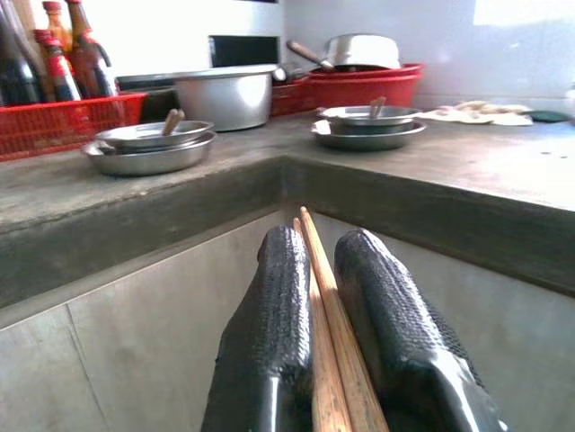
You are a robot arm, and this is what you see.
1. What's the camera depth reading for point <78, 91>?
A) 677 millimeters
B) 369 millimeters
A)
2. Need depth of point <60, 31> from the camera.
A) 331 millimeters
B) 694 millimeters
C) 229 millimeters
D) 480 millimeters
B)
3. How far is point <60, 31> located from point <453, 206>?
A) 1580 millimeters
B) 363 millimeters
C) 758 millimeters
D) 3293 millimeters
C)
